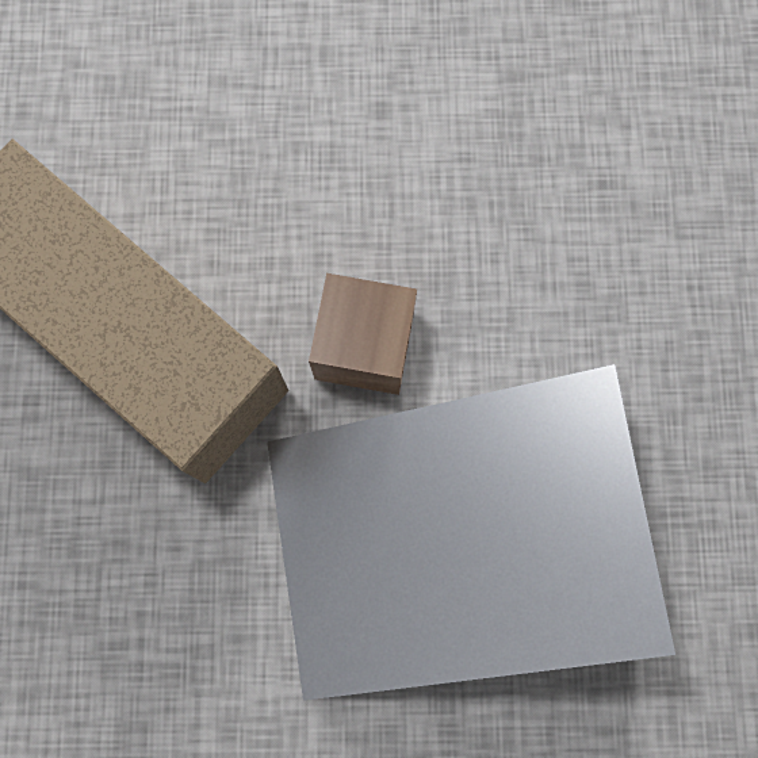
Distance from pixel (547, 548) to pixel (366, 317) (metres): 0.09
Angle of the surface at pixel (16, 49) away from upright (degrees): 90
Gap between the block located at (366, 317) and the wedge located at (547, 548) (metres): 0.01
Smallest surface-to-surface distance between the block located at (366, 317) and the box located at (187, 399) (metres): 0.01
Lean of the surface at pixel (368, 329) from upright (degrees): 90
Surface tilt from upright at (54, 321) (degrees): 90
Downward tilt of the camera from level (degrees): 79
